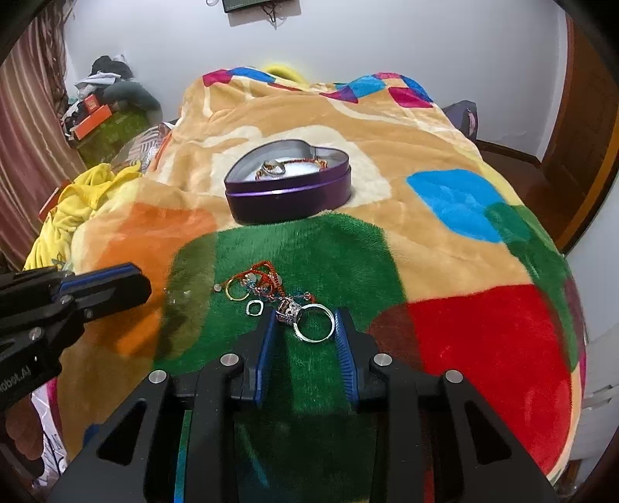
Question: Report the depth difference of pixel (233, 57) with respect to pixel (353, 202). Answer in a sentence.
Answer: Pixel (233, 57) is farther from the camera than pixel (353, 202) by 85cm.

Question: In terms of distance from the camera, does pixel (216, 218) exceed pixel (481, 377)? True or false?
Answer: True.

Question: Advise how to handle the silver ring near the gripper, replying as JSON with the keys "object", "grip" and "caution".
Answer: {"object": "silver ring", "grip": "close the jaws gently on the band", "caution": "avoid squeezing hard or snagging the nearby chains"}

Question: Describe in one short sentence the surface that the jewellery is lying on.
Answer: The jewellery is lying on a soft, multicoloured blanket.

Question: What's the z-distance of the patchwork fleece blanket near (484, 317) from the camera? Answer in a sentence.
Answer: In camera coordinates, the patchwork fleece blanket near (484, 317) has a depth of 10cm.

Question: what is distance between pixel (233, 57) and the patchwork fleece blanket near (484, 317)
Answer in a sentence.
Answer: The vector from pixel (233, 57) to the patchwork fleece blanket near (484, 317) has a length of 163cm.

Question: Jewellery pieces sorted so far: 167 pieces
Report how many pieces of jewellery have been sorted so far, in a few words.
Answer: 167 pieces sorted

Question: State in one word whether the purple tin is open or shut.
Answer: Open

